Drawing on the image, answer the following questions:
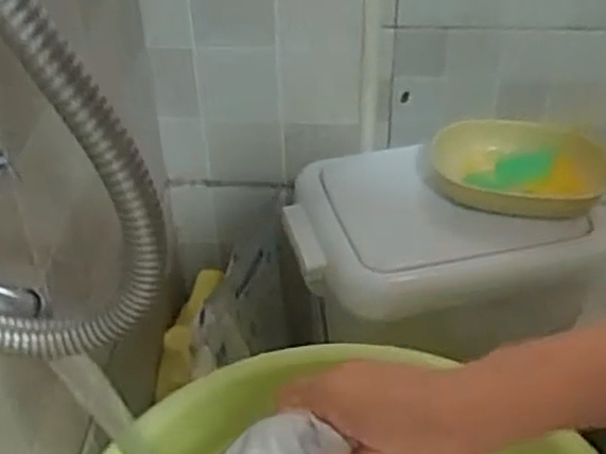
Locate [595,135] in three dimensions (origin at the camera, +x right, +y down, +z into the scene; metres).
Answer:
(0.437, -0.137, 1.158)

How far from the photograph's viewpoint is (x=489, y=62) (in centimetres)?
109.3

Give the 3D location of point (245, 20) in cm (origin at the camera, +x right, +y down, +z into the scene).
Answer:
(-4.9, -17.8, 67.3)

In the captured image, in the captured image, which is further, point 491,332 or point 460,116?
point 460,116

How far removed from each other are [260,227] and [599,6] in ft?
1.898

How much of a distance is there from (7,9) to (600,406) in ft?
1.018

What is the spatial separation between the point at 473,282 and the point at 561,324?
3.28 inches

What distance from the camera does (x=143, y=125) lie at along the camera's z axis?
747 mm

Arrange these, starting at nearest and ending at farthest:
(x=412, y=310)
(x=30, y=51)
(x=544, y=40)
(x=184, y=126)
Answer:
(x=30, y=51), (x=412, y=310), (x=184, y=126), (x=544, y=40)

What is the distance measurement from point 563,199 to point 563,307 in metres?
0.087

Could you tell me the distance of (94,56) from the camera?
2.271ft

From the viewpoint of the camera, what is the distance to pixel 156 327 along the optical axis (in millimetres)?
826

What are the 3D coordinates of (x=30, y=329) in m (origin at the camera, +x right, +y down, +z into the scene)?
(-0.094, 0.035, 0.270)

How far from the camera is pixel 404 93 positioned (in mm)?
1122

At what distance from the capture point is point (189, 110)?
2.408ft

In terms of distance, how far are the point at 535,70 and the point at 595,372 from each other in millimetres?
808

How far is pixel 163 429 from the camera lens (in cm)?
52.5

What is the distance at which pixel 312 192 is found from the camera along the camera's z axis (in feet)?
2.281

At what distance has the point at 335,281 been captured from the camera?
617 mm

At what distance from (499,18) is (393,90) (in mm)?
175

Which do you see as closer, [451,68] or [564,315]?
[564,315]

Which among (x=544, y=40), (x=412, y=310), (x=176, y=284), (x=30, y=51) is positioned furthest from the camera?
(x=544, y=40)

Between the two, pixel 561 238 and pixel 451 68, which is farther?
pixel 451 68
